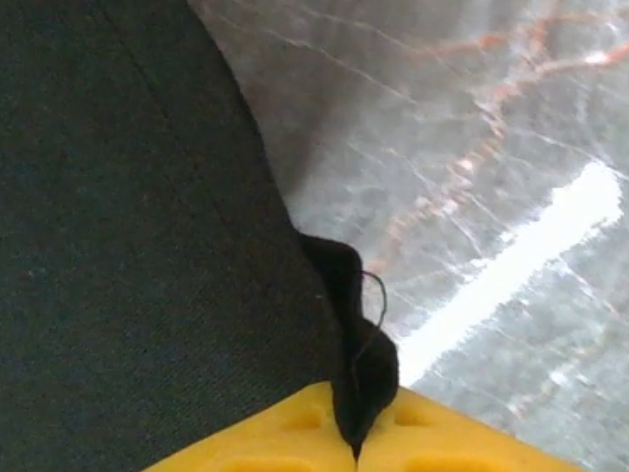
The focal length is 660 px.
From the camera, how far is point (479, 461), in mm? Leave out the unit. 72
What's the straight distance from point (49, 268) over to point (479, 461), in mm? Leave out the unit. 117
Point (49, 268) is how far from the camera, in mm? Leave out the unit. 158
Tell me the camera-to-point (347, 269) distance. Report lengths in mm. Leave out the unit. 128
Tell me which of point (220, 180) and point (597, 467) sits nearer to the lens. point (220, 180)
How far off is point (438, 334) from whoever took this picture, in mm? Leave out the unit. 167
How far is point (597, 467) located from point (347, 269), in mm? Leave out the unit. 100
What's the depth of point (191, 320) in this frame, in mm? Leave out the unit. 154
